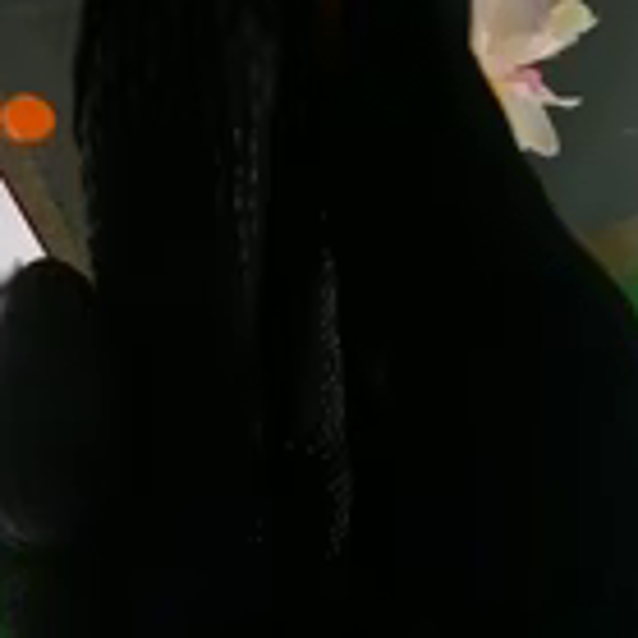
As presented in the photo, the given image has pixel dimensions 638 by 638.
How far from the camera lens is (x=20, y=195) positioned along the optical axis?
0.148 meters

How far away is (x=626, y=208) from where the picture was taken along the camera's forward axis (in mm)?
383

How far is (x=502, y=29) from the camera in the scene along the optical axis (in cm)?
15.4

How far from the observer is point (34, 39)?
11.4 centimetres

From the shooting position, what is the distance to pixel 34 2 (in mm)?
108

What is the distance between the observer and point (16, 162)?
13.8 cm

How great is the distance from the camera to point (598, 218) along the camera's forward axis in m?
0.379
